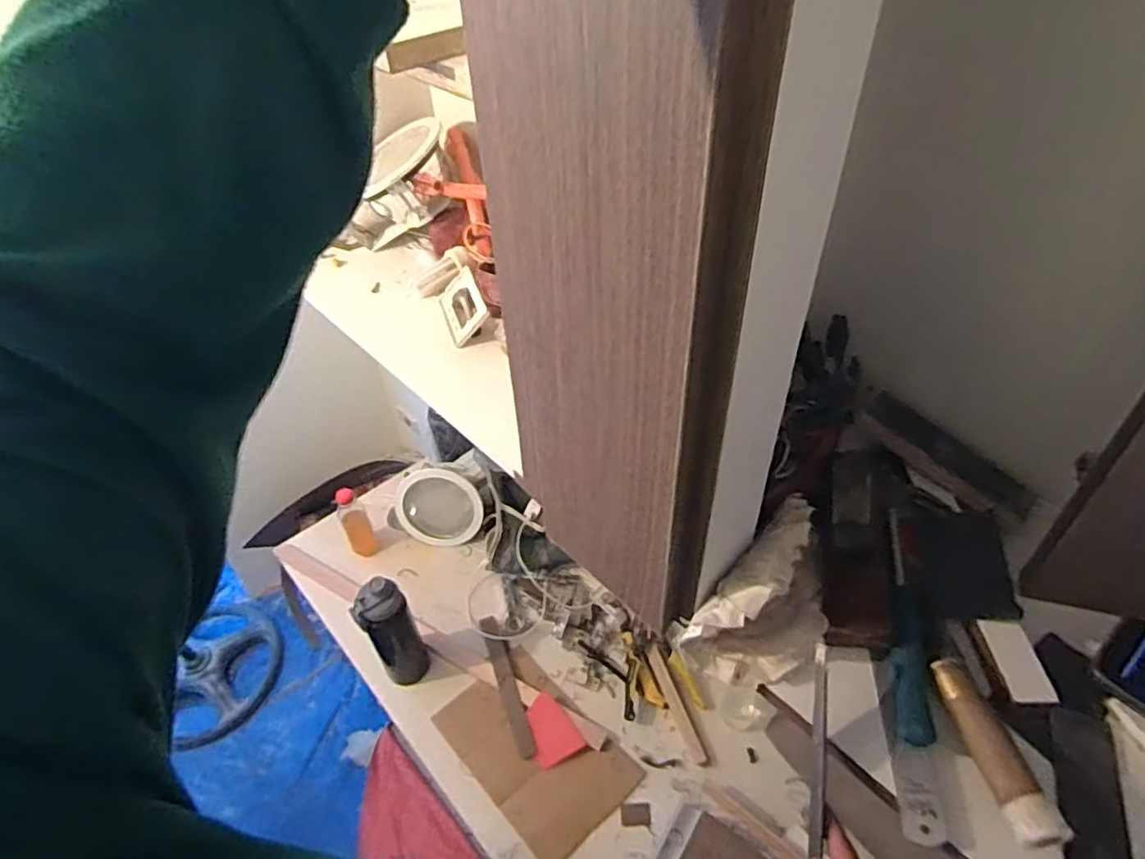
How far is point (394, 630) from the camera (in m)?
1.099
